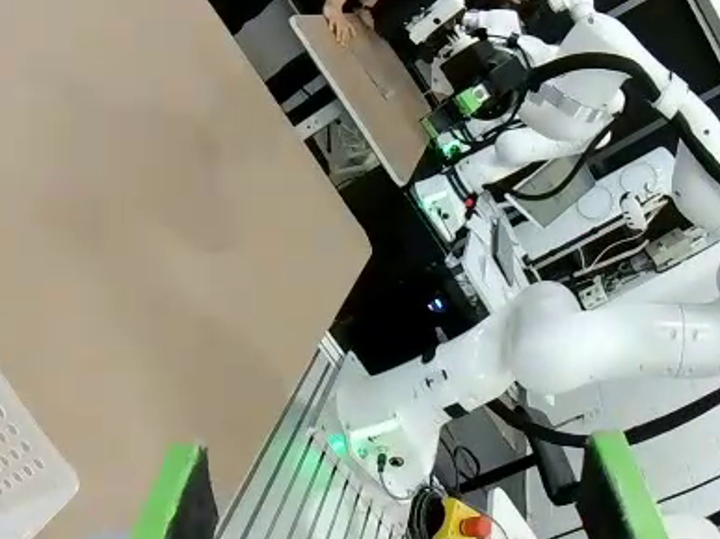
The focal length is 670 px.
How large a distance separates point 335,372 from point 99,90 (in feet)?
2.006

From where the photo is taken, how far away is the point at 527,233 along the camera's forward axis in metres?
3.239

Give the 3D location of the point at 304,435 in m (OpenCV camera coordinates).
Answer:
(-0.080, 0.235, 0.933)

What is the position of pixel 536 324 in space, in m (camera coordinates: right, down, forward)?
(0.237, 0.074, 0.885)

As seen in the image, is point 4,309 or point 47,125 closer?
point 4,309

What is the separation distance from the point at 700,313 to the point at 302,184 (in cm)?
61.5

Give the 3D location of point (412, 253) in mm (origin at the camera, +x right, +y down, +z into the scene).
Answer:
(162, -49, 2105)

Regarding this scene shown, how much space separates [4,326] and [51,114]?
0.242m

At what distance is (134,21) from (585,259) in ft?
13.335

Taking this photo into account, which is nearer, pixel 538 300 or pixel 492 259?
pixel 538 300

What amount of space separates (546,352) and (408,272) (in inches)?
50.51

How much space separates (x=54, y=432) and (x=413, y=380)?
0.624m

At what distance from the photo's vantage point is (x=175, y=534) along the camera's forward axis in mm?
115

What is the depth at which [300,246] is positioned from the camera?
91.1cm

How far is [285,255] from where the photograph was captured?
0.857 metres

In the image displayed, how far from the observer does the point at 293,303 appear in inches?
32.09

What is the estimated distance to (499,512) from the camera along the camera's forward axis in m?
1.260

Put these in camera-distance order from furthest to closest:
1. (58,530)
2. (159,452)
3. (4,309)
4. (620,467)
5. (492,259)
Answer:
1. (492,259)
2. (159,452)
3. (4,309)
4. (58,530)
5. (620,467)

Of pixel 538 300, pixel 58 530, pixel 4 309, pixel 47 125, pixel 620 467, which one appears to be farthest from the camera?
pixel 538 300

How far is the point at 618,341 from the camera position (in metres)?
0.858

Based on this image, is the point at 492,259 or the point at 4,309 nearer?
the point at 4,309

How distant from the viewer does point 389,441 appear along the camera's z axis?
3.268 feet

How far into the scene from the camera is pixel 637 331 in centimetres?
85.9
